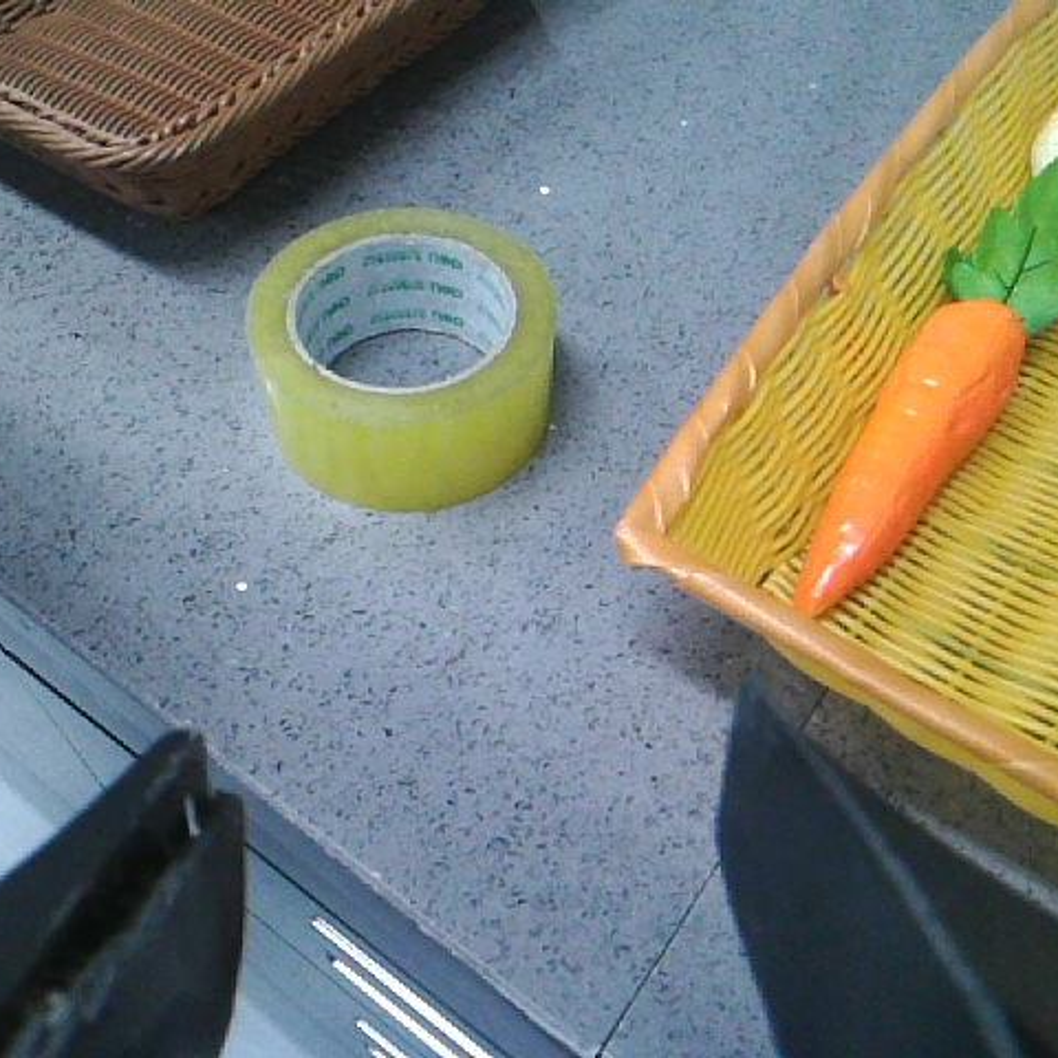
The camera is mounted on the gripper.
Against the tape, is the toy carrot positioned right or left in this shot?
right
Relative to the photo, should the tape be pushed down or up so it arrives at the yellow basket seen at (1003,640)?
down
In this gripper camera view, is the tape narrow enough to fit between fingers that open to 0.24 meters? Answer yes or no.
yes
